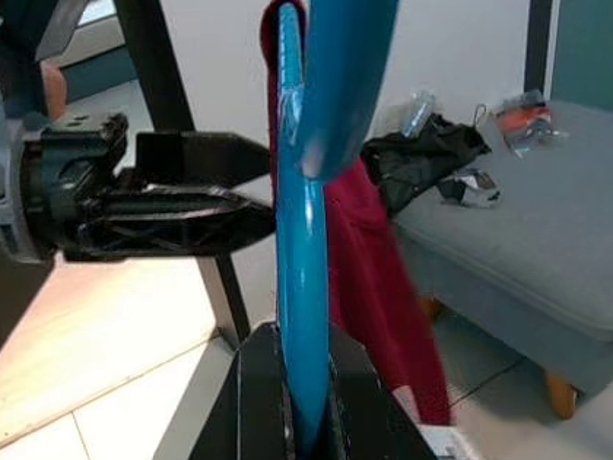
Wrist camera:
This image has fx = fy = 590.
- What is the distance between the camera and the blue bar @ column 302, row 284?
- It's 0.083 meters away.
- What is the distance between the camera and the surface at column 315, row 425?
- It's 0.077 meters away.
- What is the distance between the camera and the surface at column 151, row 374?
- It's 1.311 meters away.
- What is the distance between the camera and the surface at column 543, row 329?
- It's 0.943 meters away.
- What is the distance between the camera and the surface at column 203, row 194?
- It's 0.228 meters away.
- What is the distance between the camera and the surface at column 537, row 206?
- It's 1.003 meters away.
